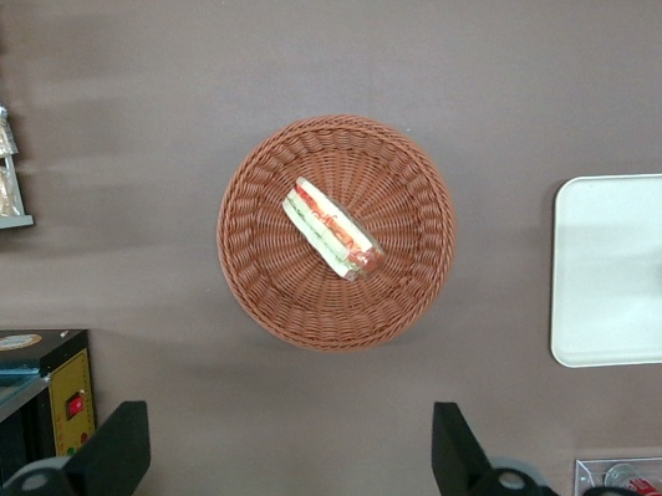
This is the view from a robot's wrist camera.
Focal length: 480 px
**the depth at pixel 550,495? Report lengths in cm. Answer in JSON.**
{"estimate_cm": 10.0}

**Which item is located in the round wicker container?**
A sandwich

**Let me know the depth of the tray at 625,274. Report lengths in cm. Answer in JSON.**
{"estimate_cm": 63.6}

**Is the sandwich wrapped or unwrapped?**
The sandwich appears to be wrapped in clear plastic.

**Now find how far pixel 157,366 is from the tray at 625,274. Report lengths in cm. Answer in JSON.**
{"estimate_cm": 63.6}

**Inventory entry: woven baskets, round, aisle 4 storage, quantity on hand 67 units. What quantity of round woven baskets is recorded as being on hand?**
The recorded quantity on hand is 67 units.

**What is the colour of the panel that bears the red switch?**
Yellow

